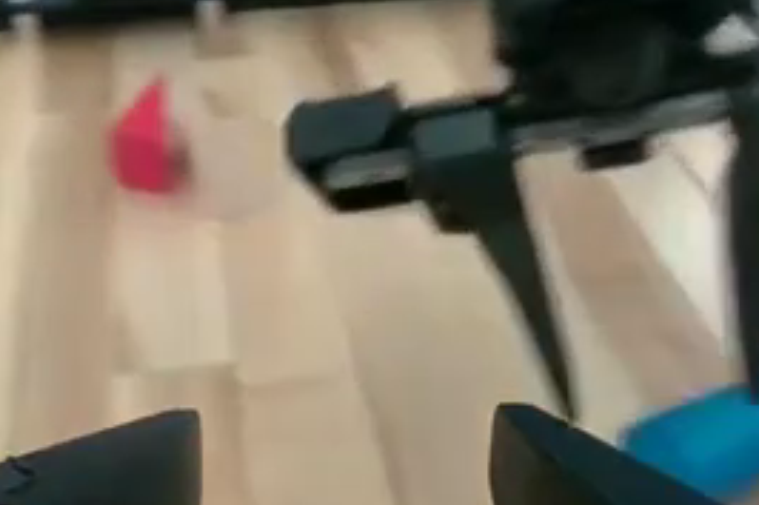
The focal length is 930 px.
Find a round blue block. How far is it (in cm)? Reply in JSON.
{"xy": [720, 440], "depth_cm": 27.6}
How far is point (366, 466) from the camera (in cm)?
30.4
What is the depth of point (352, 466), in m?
0.304
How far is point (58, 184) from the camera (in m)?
0.431
